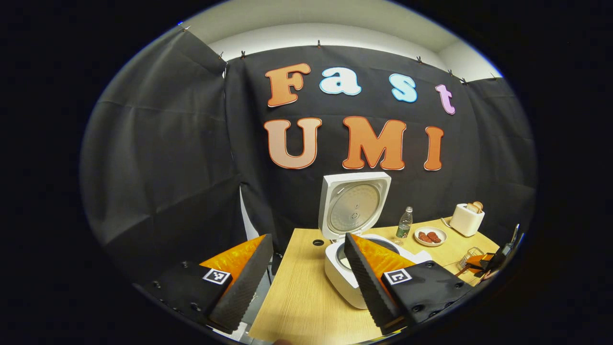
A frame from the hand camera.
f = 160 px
As seen in the photo, which lies farther from the camera: the spot at pixel (428, 174) or the bottle at (404, 223)? Format: JSON
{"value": "spot at pixel (428, 174)"}

The spot at pixel (241, 148) vs the spot at pixel (220, 180): how much deeper into the scene is the first in centimetres? Format: JSON
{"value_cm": 15.9}

Report the depth value at the spot at pixel (333, 101). Report lengths in centimetres. Format: JSON
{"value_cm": 73.8}

Please report the distance between the lens and the spot at pixel (189, 125). Report lengths in centimetres. Format: JSON
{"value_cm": 50.5}

In the actual world, the bottle at (404, 223) is how far from the spot at pixel (241, 148) in centimetres? Format: JSON
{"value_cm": 101.7}

Is the spot at pixel (194, 216) farther from the camera than the spot at pixel (318, 85), or is it the other way around? Format: JSON
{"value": "spot at pixel (318, 85)"}

Tell me how far it is between the spot at pixel (189, 125) and the spot at pixel (318, 85). Report lengths in centimetres. Format: JSON
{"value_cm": 71.3}

